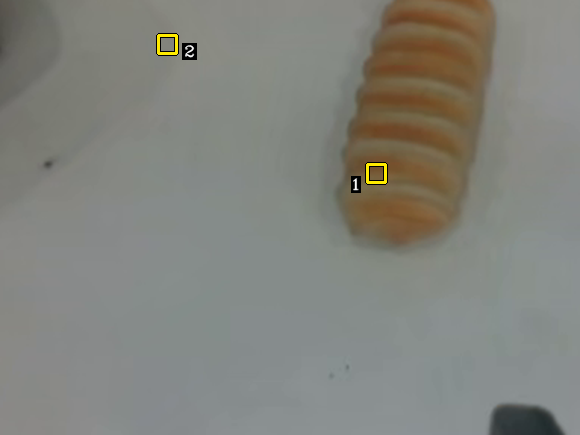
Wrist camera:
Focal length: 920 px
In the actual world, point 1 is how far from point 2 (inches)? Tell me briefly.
Around 6.4 inches.
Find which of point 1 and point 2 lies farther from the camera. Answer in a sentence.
That would be point 2.
